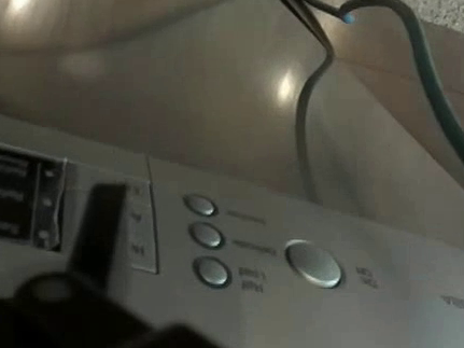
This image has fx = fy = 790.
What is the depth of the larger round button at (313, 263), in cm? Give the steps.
Real span ≈ 2.2 cm
Edge pixels: (286, 245), (341, 282)
Apparent span = sqrt((341 - 286)^2 + (282 - 245)^2) = 66 px
Depth = focal length * real span / apparent span = 790 * 2.2 / 66 = 26.3 cm
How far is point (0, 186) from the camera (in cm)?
24.4
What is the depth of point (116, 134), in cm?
35.1
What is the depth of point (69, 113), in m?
0.354
